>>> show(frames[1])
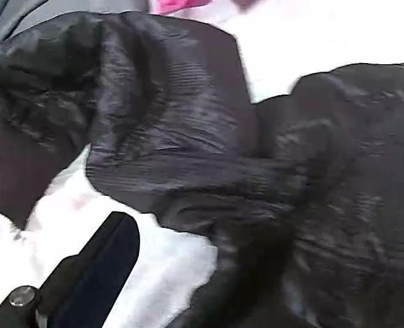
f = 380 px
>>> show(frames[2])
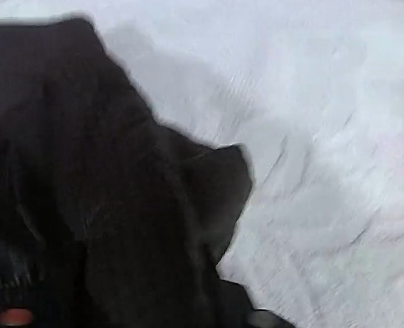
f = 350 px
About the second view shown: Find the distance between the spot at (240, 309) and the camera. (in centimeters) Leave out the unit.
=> 9.3
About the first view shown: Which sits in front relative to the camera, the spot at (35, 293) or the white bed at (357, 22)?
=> spot at (35, 293)
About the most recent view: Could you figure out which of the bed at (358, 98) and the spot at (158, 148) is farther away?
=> bed at (358, 98)
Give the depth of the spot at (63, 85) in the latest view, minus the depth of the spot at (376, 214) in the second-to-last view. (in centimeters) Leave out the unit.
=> -5.1
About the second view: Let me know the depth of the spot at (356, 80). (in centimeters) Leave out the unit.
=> 21.8
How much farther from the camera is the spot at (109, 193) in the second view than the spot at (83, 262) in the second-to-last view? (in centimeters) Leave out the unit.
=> 2.5
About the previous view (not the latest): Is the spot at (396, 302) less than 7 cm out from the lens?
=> no
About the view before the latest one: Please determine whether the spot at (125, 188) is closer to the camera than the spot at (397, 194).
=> no
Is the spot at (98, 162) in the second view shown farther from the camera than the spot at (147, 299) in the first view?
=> no
